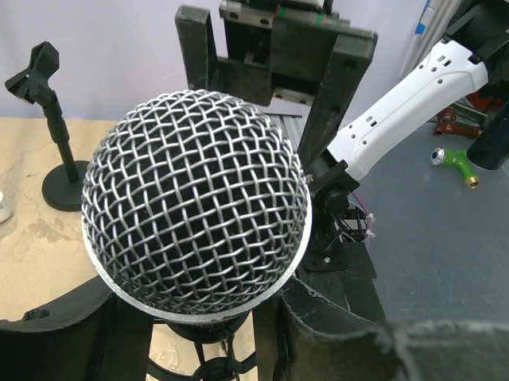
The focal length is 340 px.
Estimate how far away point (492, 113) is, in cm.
81.9
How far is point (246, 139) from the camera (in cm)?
7.8
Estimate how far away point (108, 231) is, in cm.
7.7
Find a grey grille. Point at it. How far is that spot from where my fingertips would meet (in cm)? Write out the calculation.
Where the fingertips would meet: at (205, 249), depth ≈ 14.8 cm
Grey grille: at (196, 198), depth ≈ 7.3 cm
Forward = object depth − fingertip depth = 7.3 − 14.8 = -7.5 cm
Right of the fingertips ≈ 0.2 cm
Down from the fingertips ≈ -2.3 cm
Straight-line distance = √(forward² + right² + down²) = √((-7.5)² + 0.2² + (-2.3)²) = 7.8 cm
